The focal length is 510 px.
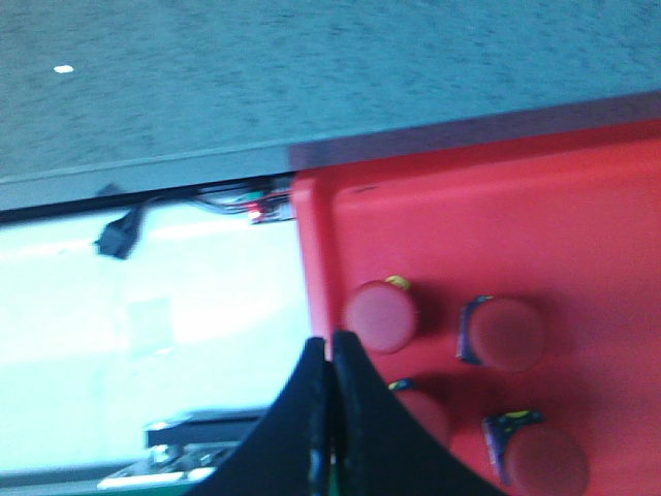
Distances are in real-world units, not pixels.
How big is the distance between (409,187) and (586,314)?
0.138m

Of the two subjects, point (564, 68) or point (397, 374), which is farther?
point (397, 374)

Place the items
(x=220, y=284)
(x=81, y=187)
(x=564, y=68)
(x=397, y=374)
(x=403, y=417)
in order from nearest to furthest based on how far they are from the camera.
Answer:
(x=403, y=417) < (x=564, y=68) < (x=81, y=187) < (x=397, y=374) < (x=220, y=284)

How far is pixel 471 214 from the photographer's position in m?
0.344

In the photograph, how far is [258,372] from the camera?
339 millimetres

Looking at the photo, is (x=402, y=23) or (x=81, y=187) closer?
(x=402, y=23)

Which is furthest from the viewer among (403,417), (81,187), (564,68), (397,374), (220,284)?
(220,284)

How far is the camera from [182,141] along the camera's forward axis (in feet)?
0.902

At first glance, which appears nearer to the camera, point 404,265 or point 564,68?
point 564,68

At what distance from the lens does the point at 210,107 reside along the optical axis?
0.910 ft

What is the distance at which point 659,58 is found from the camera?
10.11 inches

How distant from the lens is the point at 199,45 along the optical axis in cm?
28.7

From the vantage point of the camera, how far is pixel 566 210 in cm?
33.8

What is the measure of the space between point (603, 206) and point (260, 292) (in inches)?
9.25

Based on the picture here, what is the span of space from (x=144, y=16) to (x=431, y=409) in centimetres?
26.6

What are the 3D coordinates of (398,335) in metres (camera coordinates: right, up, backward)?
(0.036, -0.050, -0.257)

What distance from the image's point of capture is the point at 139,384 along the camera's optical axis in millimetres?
345

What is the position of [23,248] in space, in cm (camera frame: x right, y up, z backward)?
(-22.3, -0.9, -37.6)

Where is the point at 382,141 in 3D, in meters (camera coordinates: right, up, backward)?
(0.030, 0.052, -0.277)

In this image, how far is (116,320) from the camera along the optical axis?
35.7 cm

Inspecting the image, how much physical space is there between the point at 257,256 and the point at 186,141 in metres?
0.108

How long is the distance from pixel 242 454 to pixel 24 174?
0.879 feet

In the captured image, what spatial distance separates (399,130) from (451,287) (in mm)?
122
